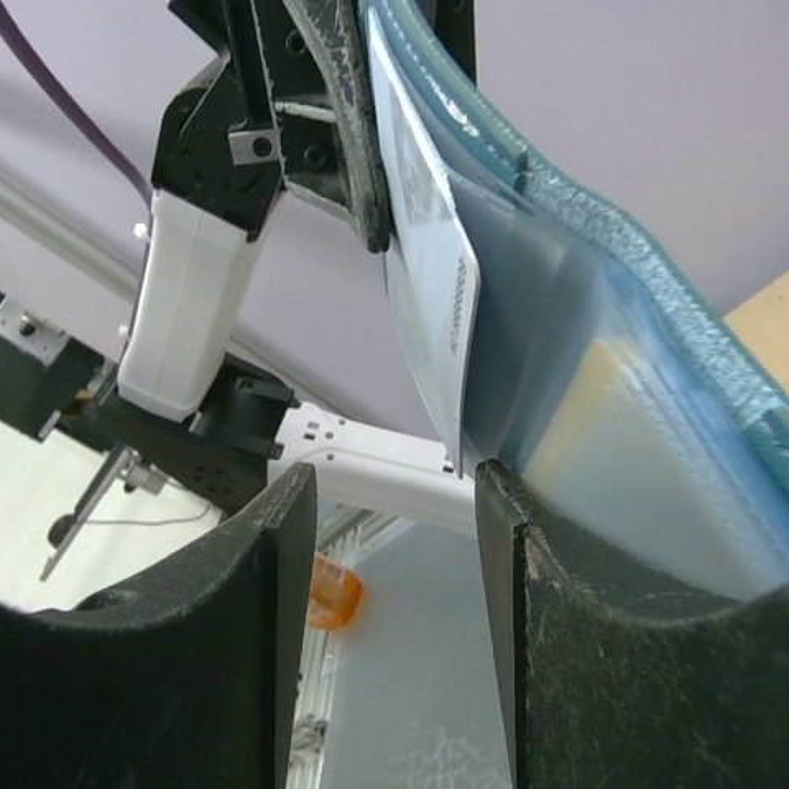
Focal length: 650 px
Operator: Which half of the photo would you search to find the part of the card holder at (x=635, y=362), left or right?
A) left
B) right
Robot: B
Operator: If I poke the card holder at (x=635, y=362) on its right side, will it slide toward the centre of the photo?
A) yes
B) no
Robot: A
